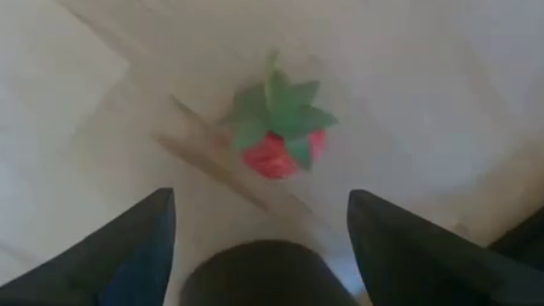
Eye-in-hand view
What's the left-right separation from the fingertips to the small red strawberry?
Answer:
5 mm to the right
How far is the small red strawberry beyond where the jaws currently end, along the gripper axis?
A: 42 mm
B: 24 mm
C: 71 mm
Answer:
A
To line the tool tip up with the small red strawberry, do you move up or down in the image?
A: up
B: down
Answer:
A
